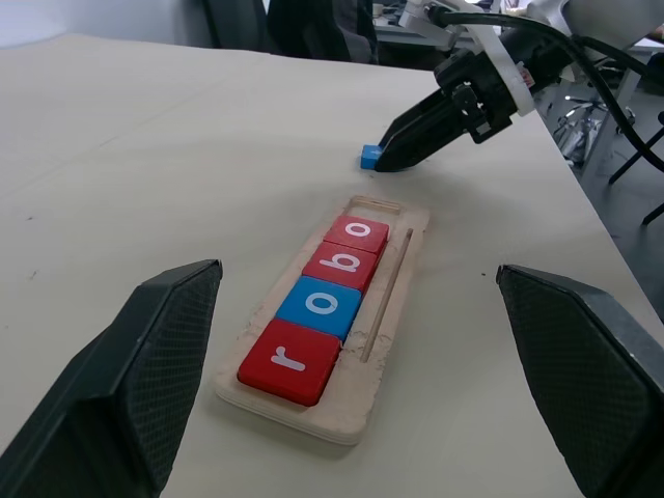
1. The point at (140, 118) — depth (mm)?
433 mm.
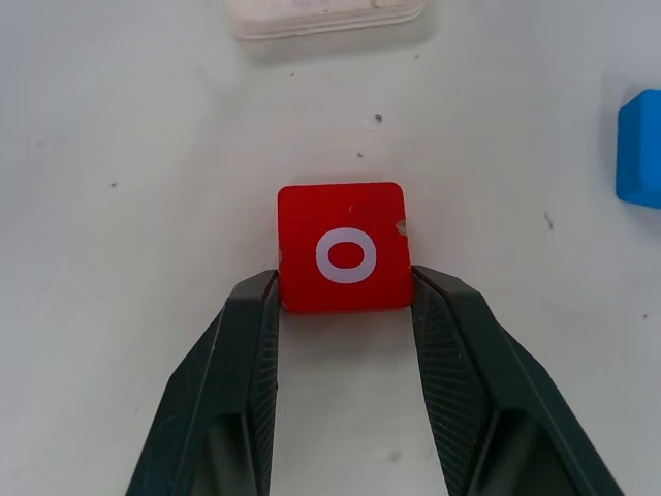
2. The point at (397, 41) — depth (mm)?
124 mm.
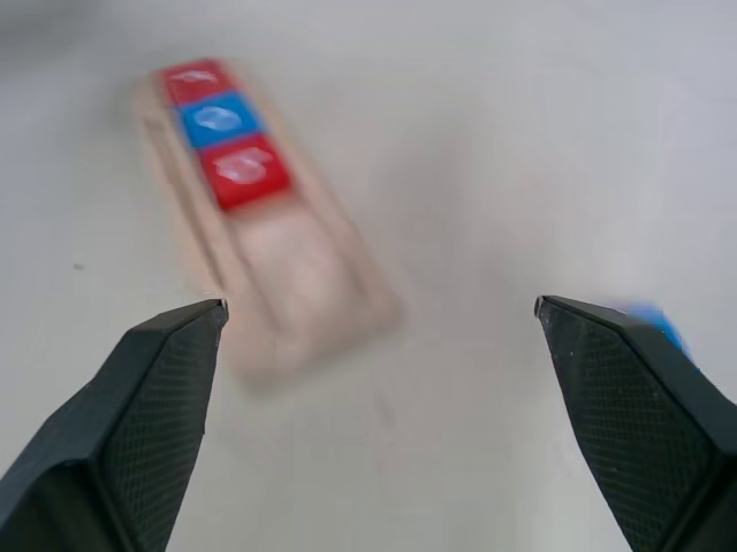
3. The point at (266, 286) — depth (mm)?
180 mm.
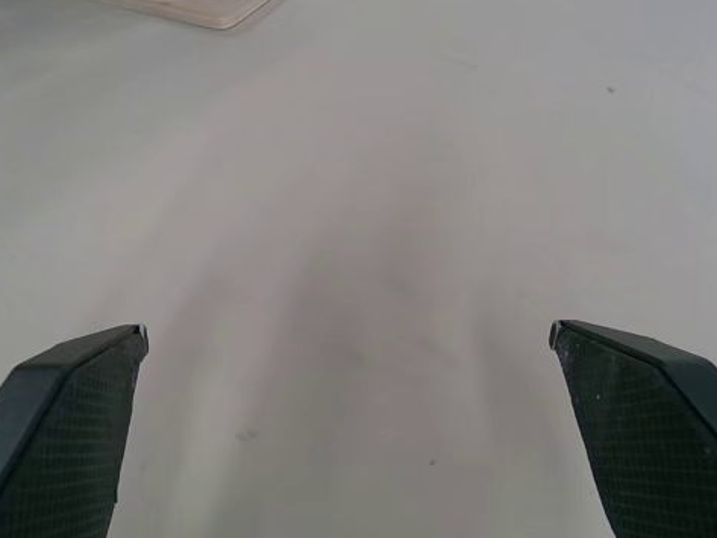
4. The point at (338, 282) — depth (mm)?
168 mm.
